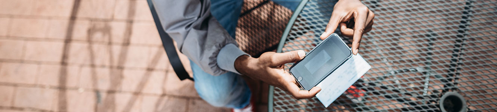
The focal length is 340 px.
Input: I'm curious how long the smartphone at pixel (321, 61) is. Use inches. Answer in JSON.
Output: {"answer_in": 5.4}
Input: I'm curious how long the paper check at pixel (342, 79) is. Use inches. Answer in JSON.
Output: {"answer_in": 5.6}
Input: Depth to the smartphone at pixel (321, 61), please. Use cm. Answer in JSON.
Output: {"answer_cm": 76.3}
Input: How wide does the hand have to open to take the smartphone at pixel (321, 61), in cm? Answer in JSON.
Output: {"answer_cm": 6.8}
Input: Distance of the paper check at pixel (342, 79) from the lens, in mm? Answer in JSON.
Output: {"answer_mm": 780}
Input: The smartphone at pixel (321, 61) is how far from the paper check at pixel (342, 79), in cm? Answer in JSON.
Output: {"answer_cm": 6.9}
